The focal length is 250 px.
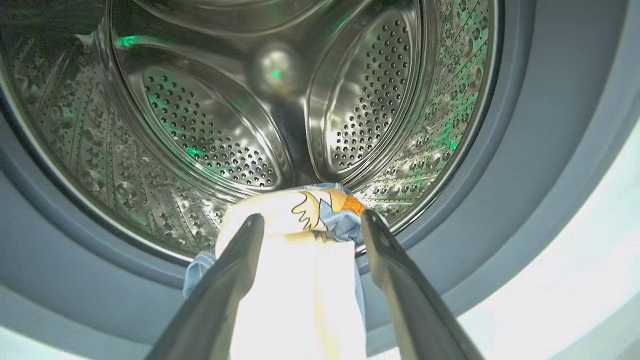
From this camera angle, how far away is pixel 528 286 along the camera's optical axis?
0.496 feet

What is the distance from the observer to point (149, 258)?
20.8cm

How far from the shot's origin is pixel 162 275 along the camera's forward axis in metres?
0.203

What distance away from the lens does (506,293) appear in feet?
0.505

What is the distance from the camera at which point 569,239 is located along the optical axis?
137 millimetres

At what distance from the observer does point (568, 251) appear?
0.462 feet

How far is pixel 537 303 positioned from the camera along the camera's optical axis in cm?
15.6

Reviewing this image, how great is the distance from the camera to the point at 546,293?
0.153 metres

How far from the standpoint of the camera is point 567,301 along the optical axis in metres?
0.153

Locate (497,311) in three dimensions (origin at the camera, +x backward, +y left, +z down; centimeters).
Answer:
(-15.9, -12.1, 9.2)
